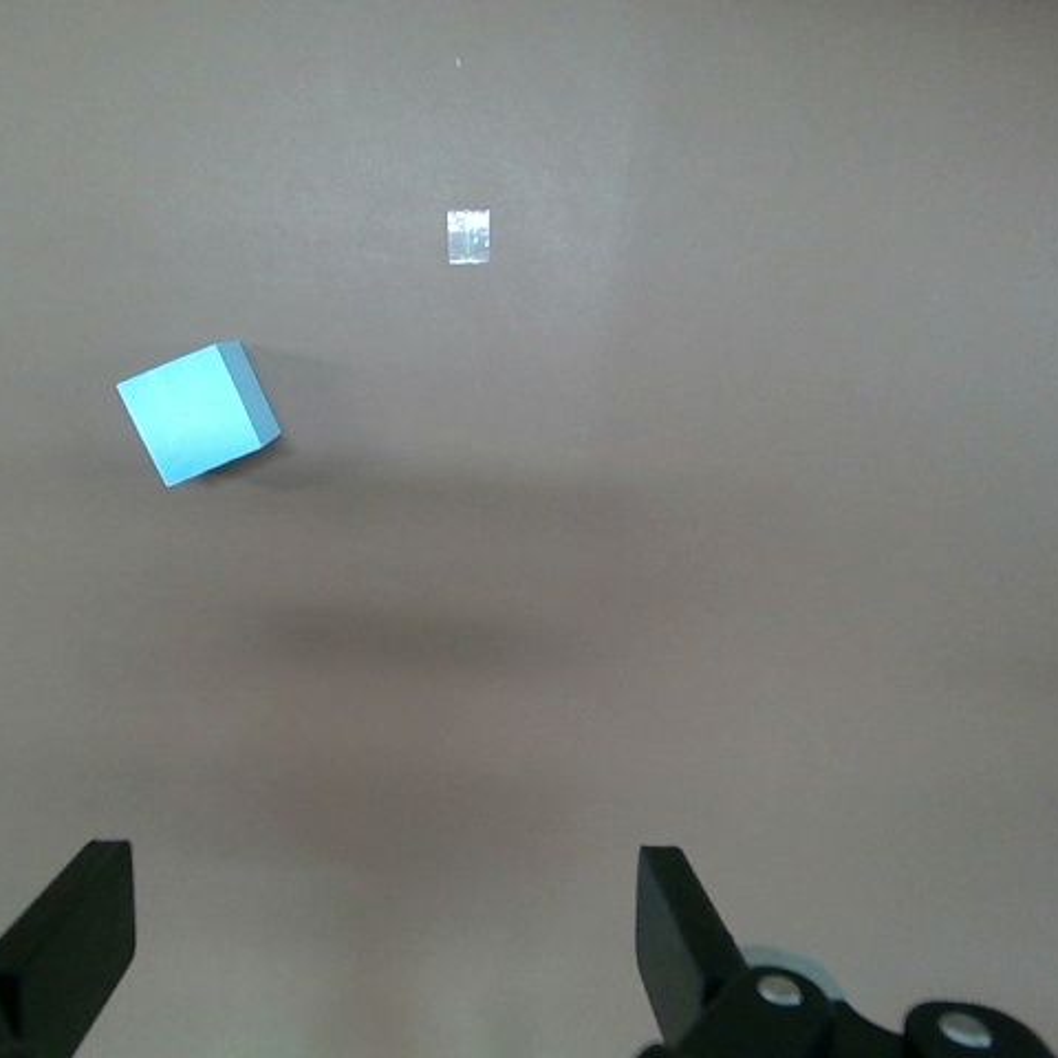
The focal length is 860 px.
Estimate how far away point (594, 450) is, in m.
0.53
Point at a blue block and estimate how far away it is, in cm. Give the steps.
Position in the image: (199, 408)
Opposite edges: (141, 437), (258, 386)
Size in pixels = √((258 − 141)² + (437 − 386)²) = 128 px
Real size ≈ 7.1 cm
Depth = focal length × real size ÷ size in pixels = 860 × 7.1 ÷ 128 = 47.7 cm
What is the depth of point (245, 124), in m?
0.48
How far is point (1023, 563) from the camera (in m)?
0.56
